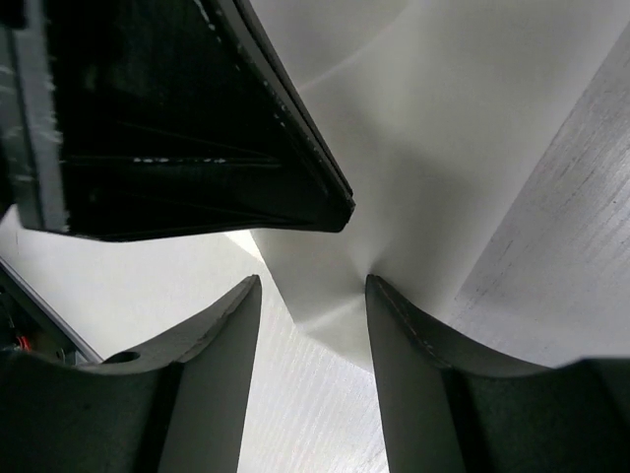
In the actual world, the napkin seen at (x=394, y=198) is how far from the point at (x=3, y=254)?
A: 753 mm
B: 111 mm
C: 210 mm
D: 398 mm
D
I'm trying to tell which is farther from the camera, the point at (x=241, y=39) or the point at (x=434, y=222).
A: the point at (x=434, y=222)
B: the point at (x=241, y=39)
A
How far does the camera sit from the napkin seen at (x=394, y=198)?
A: 486 mm
B: 274 mm
C: 865 mm
D: 154 mm
D
How far away does the point at (x=571, y=272) sit from the point where this was shot?
A: 122 mm
B: 73 mm
A
Seen from the camera, which is farther off, the point at (x=3, y=254) or the point at (x=336, y=363)?
A: the point at (x=336, y=363)
B: the point at (x=3, y=254)
B
Say how far the point at (x=241, y=39) is from the point at (x=336, y=363).
A: 158 mm
B: 97 mm
A
What's the distance to the point at (x=570, y=51) from the camera position?
A: 54 mm
B: 27 mm
C: 213 mm
D: 107 mm
D
Camera-to-point at (x=487, y=39) range?
A: 121 mm
B: 76 mm
A
